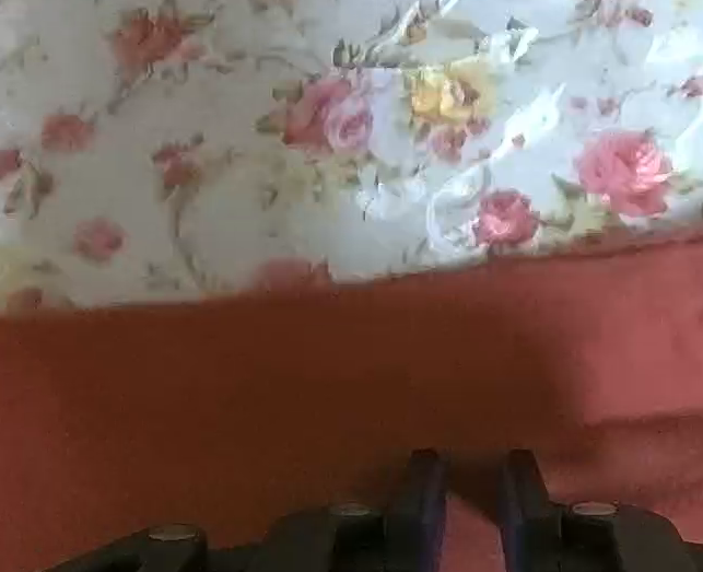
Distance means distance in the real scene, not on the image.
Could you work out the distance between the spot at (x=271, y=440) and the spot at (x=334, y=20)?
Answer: About 120 millimetres.
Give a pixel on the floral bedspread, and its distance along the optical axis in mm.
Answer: (x=371, y=15), 220 millimetres
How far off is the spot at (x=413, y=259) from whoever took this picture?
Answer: About 180 millimetres.
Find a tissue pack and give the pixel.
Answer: Not visible.
